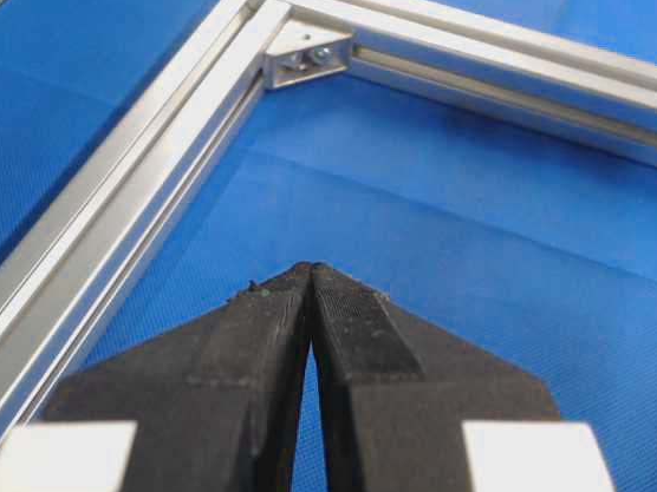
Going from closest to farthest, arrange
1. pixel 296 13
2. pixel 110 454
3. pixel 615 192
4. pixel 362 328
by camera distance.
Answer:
pixel 110 454
pixel 362 328
pixel 615 192
pixel 296 13

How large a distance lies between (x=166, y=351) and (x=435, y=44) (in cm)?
24.7

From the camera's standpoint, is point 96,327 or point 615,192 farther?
point 615,192

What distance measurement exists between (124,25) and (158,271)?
14.4cm

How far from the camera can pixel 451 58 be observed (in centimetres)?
30.9

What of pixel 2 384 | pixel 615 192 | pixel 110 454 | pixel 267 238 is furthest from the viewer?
pixel 615 192

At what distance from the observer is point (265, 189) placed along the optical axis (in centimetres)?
28.8

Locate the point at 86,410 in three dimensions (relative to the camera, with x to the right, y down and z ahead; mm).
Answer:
(-23, 16, 71)

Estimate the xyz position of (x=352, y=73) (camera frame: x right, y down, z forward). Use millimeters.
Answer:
(11, -75, 330)

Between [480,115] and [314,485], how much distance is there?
17.8 centimetres

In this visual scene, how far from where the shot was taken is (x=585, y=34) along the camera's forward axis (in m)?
0.365

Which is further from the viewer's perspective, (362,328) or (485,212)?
(485,212)

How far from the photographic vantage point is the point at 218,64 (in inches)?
11.82

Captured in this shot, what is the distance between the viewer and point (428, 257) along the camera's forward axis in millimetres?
273

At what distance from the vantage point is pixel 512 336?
255 mm

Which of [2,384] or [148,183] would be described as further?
[148,183]

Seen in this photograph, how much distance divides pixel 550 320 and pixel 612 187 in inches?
2.92

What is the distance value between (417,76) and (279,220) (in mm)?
93

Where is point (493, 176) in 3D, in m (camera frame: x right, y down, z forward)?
(0.065, -0.028, 0.300)

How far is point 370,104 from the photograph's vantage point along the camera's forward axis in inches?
12.67

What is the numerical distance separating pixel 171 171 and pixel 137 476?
0.679 ft

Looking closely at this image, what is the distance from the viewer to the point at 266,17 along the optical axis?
0.319 meters

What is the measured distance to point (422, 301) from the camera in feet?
0.855
